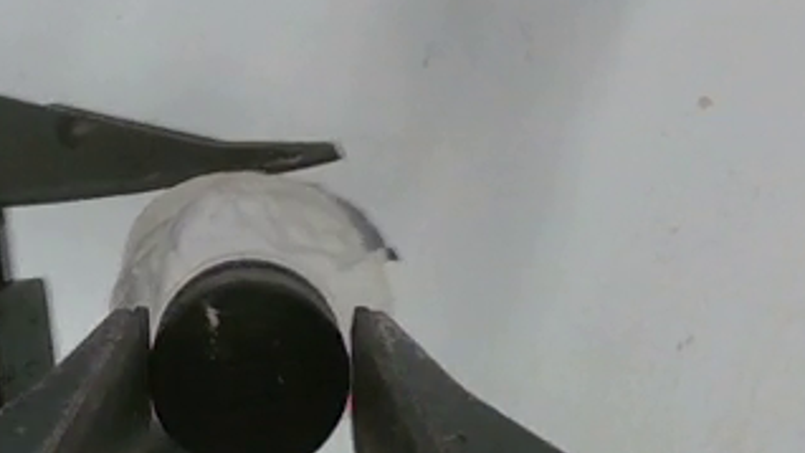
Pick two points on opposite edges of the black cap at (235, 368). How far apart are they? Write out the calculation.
Physical size ≈ 2.7 cm
Edge pixels: (150, 368), (348, 368)
Apparent size = 348 - 150 = 198 px
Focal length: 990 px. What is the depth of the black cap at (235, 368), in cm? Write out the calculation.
Depth = focal length · physical size / apparent size = 990 · 2.7 / 198 = 13.5 cm
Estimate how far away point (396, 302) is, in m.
0.39
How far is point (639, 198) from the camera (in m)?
0.35
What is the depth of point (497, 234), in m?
0.38
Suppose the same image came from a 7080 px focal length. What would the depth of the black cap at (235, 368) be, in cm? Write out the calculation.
Depth = focal length · physical size / apparent size = 7080 · 2.7 / 198 = 96.5 cm
